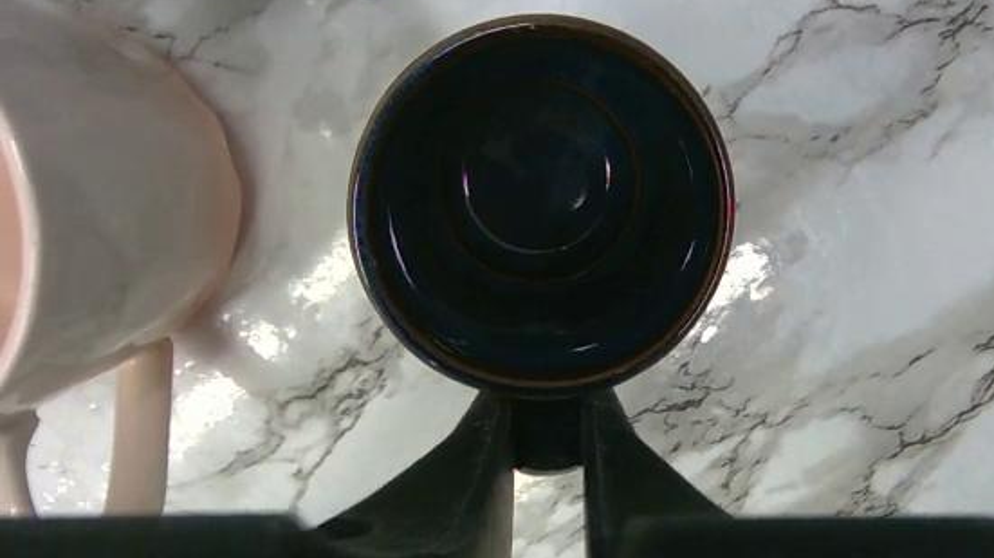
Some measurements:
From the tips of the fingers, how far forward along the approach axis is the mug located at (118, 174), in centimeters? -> 1.9 cm along the approach axis.
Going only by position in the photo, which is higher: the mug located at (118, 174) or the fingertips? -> In the photo, the mug located at (118, 174) appears higher than the fingertips.
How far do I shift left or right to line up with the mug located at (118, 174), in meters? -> Roughly 0.078 m left.
